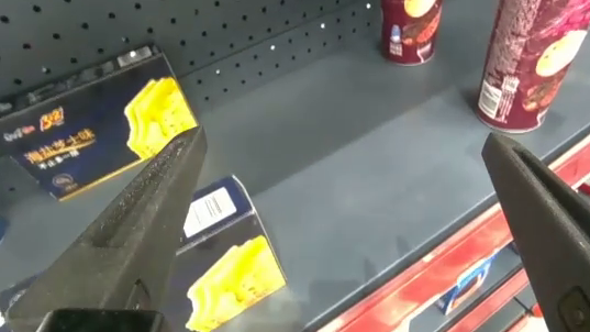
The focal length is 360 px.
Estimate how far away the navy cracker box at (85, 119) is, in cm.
35.3
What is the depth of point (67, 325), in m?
0.062
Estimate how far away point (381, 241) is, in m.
0.303
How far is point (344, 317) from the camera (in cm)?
26.0
